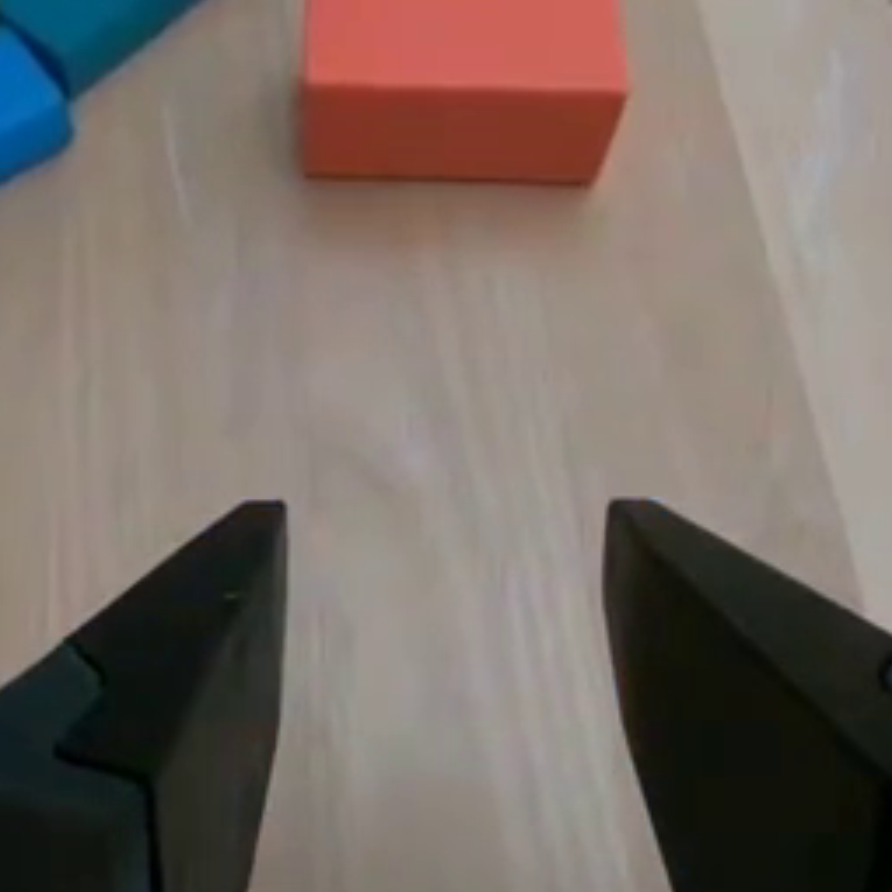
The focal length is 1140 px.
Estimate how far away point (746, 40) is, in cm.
25.2
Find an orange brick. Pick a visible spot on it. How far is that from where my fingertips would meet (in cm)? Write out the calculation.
Where the fingertips would meet: pixel (447, 545), depth ≈ 10.9 cm
Orange brick: pixel (463, 71), depth ≈ 21.0 cm
Ahead = object depth - fingertip depth = 21.0 - 10.9 = 10.1 cm
Right of the fingertips ≈ 1.3 cm
Down from the fingertips ≈ -7.0 cm
Distance = sqrt(ahead^2 + right^2 + down^2) = sqrt(10.1^2 + 1.3^2 + (-7.0)^2) = 12.4 cm
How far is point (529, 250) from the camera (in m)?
0.227
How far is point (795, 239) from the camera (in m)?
0.229
